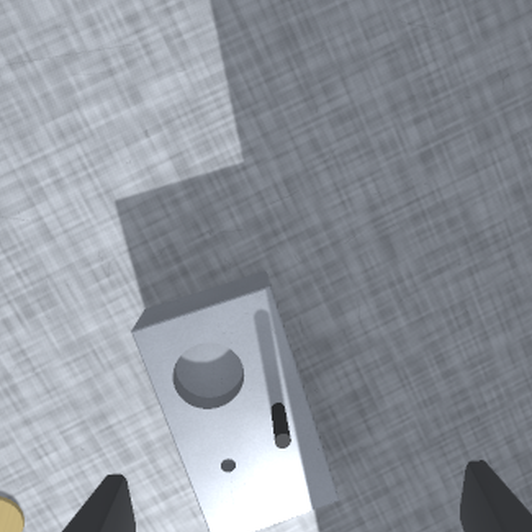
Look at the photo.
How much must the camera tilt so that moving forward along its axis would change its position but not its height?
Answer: 78 degrees
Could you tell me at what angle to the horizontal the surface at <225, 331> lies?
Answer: 0 degrees
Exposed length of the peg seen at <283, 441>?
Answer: 0.02 m
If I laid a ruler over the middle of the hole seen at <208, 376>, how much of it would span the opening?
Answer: 0.02 m
